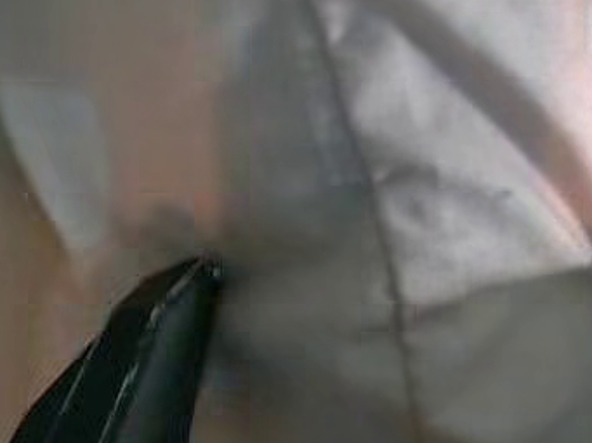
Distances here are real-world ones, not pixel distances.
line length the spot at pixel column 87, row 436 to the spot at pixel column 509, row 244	5.3 cm
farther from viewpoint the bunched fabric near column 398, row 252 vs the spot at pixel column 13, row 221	The spot at pixel column 13, row 221
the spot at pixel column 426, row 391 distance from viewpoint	8.8 cm
